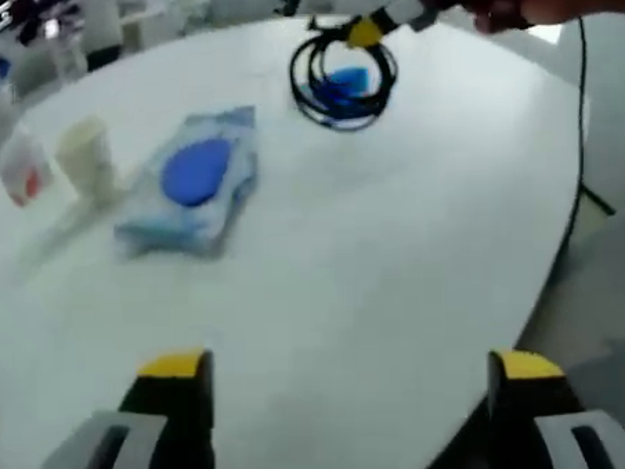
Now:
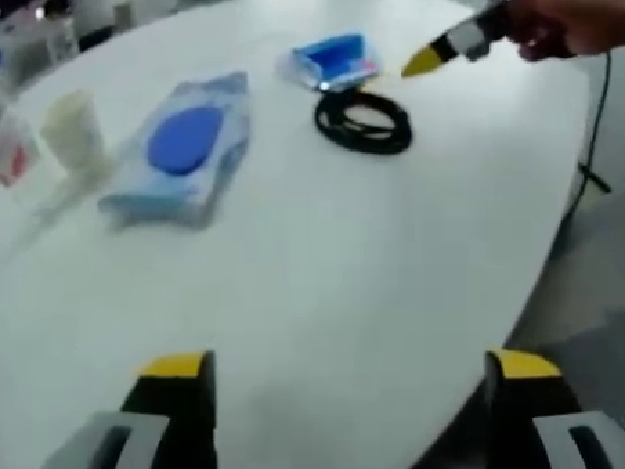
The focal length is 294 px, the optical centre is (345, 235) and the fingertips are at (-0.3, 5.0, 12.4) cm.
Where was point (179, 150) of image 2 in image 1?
[190, 182]
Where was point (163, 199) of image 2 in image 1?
[175, 232]
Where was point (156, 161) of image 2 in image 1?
[168, 191]
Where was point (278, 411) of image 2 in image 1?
[285, 426]
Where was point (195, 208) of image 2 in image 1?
[206, 241]
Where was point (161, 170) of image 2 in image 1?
[172, 201]
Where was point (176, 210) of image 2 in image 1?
[187, 242]
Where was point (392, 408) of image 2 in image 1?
[396, 424]
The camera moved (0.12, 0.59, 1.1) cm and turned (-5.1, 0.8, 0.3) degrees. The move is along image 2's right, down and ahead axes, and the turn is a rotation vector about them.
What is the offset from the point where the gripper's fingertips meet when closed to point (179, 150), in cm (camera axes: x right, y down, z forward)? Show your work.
Same point in image 1: (190, 182)
Lens distortion: too large to triangulate
Depth ≈ 23.5 cm
Right of the camera ≈ -15.6 cm
Down from the camera ≈ -8.0 cm
From the fingertips = (right, down, depth) − fingertips = (-15.6, -8.0, 23.5) − (-0.3, 5.0, 12.4) = (-15.3, -13.0, 11.1) cm
Between the fingers? no
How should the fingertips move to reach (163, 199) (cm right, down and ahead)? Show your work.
Same point in image 1: (175, 232)
Lens distortion: too large to triangulate
Depth ≈ 19.7 cm
Right of the camera ≈ -14.2 cm
Down from the camera ≈ -2.8 cm
From the fingertips = (right, down, depth) − fingertips = (-14.2, -2.8, 19.7) − (-0.3, 5.0, 12.4) = (-13.9, -7.8, 7.3) cm
Between the fingers? no
